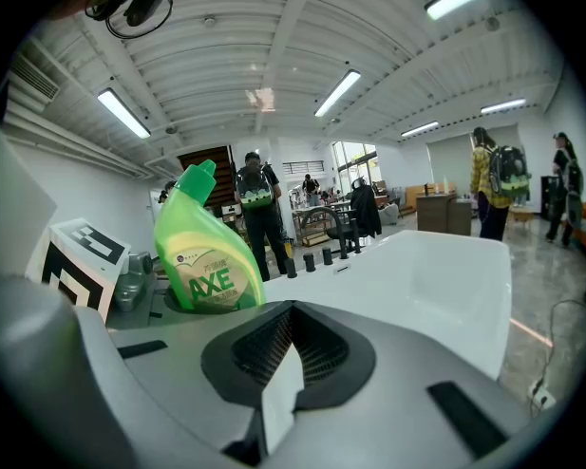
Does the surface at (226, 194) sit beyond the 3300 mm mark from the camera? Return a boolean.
True
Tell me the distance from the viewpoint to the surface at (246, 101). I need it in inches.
72.3 in
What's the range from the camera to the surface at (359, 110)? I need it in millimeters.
2228 mm
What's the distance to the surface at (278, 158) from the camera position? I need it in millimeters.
3097 mm
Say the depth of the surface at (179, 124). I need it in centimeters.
184.1 cm
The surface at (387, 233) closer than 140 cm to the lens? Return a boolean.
False
